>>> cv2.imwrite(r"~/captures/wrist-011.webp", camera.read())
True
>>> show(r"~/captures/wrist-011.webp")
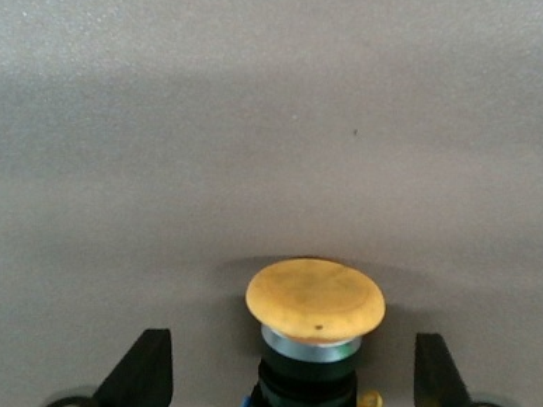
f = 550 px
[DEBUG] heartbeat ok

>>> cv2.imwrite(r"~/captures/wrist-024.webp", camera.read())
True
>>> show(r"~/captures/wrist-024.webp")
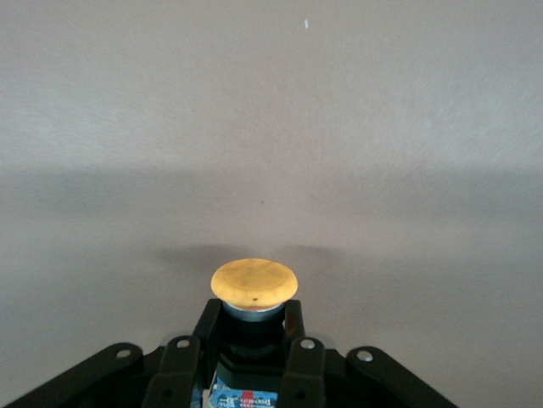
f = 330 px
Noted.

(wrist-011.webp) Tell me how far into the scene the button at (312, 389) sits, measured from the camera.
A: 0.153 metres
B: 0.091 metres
A: 0.153 metres

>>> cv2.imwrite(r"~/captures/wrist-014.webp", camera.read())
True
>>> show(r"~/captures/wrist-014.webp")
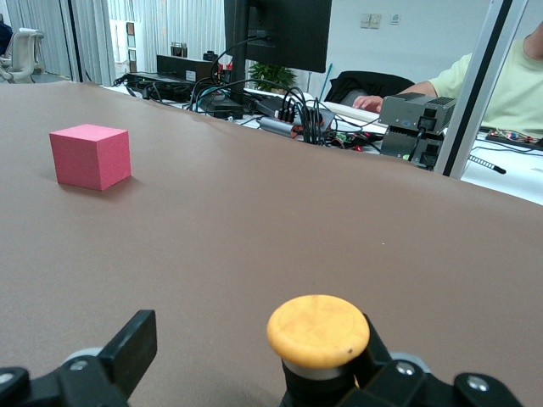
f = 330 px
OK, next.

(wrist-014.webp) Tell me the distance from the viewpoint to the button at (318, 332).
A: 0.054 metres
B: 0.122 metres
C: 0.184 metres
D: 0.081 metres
B: 0.122 metres

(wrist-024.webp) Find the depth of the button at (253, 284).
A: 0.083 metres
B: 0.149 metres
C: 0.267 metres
B: 0.149 metres

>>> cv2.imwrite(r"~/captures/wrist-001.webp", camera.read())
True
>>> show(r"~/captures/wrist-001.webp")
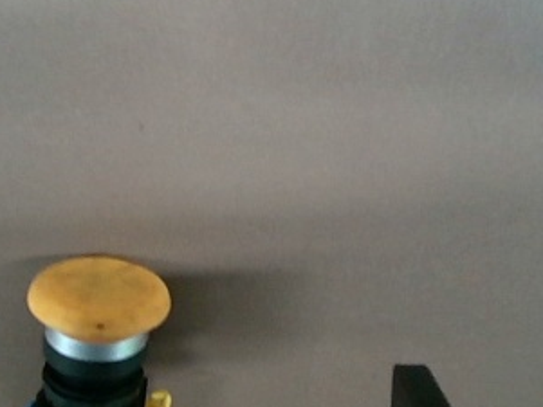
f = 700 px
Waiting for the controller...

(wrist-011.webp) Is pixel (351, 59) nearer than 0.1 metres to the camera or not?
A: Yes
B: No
B: No

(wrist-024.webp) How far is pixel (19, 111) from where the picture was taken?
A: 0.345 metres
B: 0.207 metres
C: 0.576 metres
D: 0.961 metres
B: 0.207 metres

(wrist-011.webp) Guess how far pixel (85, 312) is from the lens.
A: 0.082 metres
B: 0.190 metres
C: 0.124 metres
B: 0.190 metres

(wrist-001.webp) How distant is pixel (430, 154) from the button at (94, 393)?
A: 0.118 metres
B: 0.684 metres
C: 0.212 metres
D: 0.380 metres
A: 0.118 metres

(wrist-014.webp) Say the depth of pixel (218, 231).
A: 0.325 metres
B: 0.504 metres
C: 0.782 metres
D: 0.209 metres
A: 0.325 metres

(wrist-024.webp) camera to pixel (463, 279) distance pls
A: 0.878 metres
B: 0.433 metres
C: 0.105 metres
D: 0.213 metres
D: 0.213 metres

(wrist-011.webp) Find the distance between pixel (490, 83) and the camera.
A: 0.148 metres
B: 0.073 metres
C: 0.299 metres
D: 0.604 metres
A: 0.148 metres

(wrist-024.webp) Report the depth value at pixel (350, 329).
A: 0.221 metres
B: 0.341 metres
A: 0.221 metres

